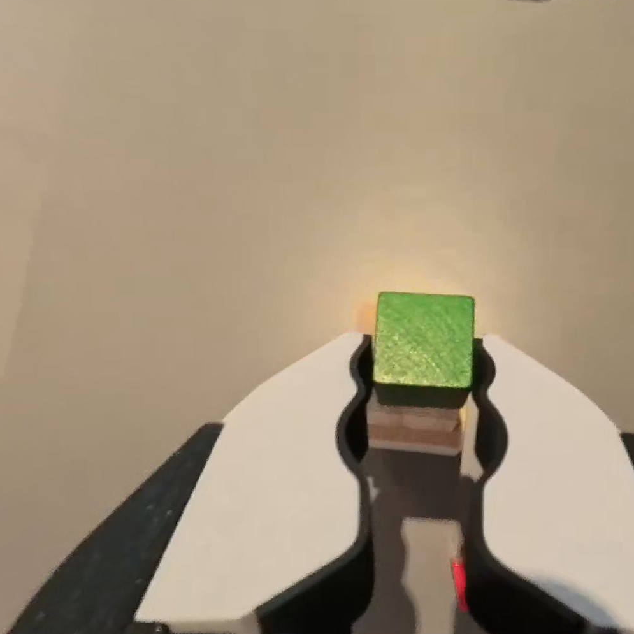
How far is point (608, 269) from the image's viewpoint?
25.3 centimetres

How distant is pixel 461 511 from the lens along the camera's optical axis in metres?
0.230

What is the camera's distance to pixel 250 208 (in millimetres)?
305

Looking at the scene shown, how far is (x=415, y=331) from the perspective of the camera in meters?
0.126

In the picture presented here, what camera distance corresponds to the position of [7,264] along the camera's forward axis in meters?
0.321

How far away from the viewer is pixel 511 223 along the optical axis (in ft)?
0.893

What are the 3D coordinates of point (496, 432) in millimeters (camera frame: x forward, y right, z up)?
(90, 34, -22)

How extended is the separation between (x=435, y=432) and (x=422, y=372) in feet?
0.162

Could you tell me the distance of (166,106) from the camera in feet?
1.101

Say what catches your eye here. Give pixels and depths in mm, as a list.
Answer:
- green cube (424, 343): 125 mm

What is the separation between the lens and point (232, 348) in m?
0.281

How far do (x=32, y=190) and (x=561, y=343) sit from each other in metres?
0.300

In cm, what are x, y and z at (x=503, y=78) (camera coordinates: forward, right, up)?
(30.1, 11.2, 13.8)
